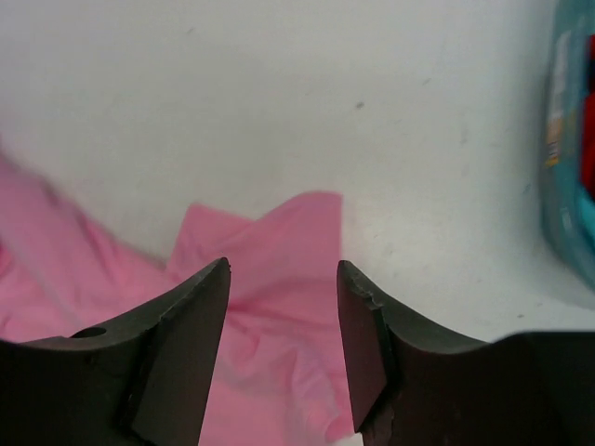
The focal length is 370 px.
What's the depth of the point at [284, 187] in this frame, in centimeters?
approximately 38.4 cm
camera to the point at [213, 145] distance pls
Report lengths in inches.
approximately 15.4 in
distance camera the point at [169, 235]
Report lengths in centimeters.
approximately 38.8 cm
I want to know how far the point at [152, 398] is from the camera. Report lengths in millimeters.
approximately 71 mm
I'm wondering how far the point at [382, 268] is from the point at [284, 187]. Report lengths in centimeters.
approximately 13.1 cm
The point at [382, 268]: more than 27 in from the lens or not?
no
